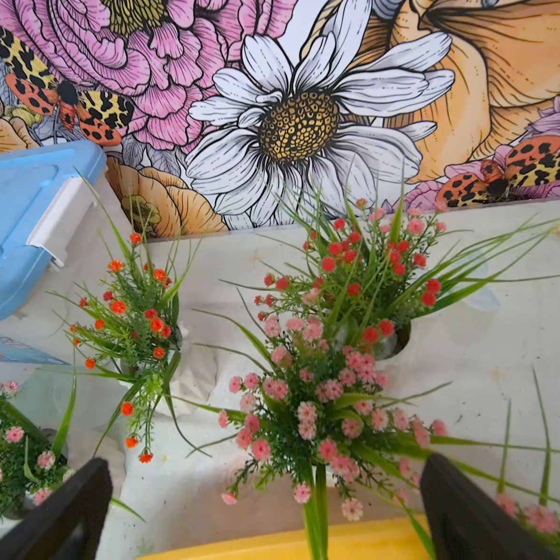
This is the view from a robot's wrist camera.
<question>Where is the large pink plant seen at (x=152, y=49) left-right relative to the gripper fingers, and how far (mm)?</question>
<answer>left 121 mm</answer>
<question>how far forward must the claw go to be level with the large pink plant seen at (x=152, y=49)
Use mm.</question>
<answer>346 mm</answer>
<question>Is it an upward or downward move in the gripper's image to point at the large pink plant seen at (x=152, y=49)?</question>
<answer>up</answer>
